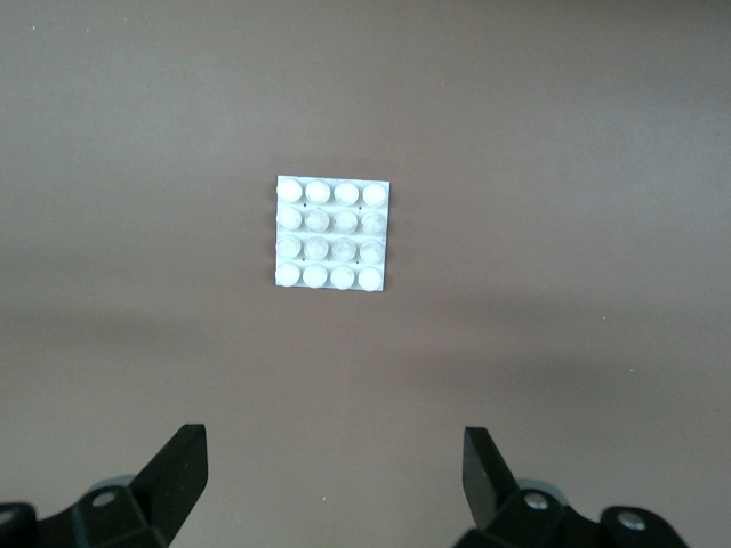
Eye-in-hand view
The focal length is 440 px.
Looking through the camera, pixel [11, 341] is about 54.2 cm away.
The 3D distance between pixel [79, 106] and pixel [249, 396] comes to 38.8 cm.
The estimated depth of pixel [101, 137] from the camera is 49.5 cm.
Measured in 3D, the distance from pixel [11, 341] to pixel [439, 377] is 53.0 cm.
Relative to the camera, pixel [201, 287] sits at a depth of 52.7 cm.
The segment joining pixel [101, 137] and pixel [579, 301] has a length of 58.5 cm.
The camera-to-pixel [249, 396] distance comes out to 55.3 cm.
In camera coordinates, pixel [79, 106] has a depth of 48.9 cm.
